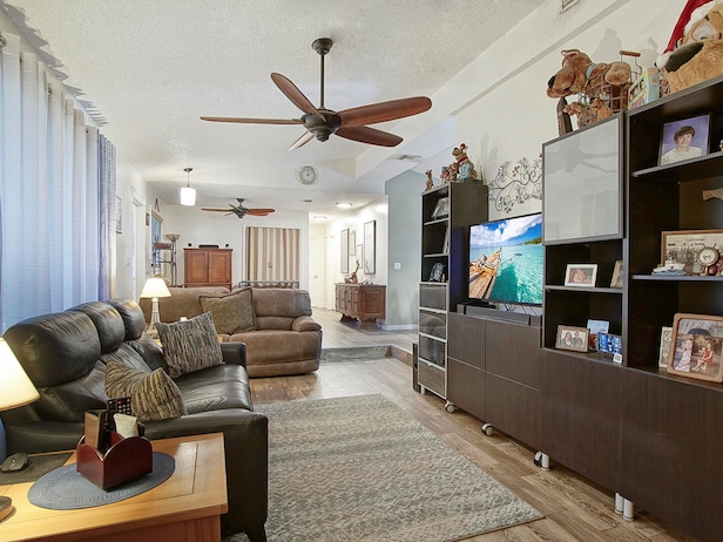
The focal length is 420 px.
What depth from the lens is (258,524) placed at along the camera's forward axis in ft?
5.60

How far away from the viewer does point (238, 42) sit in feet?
9.92

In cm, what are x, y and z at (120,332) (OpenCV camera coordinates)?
(-142, 36, 250)

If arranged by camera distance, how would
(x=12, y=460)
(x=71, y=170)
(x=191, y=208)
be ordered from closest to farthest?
1. (x=12, y=460)
2. (x=71, y=170)
3. (x=191, y=208)

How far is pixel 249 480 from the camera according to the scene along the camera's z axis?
170 cm

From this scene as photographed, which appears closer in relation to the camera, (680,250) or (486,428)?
(680,250)

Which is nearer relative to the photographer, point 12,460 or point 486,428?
point 12,460

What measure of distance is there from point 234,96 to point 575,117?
9.56ft

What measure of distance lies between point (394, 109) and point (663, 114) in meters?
1.57

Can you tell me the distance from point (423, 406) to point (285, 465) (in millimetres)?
1525

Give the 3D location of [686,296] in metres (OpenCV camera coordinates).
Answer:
(1.55, 0.12, 2.00)

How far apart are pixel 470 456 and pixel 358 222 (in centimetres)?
707

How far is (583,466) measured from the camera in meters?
2.17

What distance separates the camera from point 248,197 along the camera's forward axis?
26.7 ft

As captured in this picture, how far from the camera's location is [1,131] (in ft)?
7.03

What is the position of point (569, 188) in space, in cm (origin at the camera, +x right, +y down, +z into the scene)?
(116, -46, 233)

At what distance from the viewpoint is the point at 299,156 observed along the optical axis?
6.29m

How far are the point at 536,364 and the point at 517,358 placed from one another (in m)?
0.19

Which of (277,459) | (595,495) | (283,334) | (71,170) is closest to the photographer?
(595,495)

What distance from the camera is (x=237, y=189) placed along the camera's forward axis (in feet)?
23.9

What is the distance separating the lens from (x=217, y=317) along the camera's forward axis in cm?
499

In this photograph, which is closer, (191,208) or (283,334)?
(283,334)

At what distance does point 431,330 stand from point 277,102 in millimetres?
2629
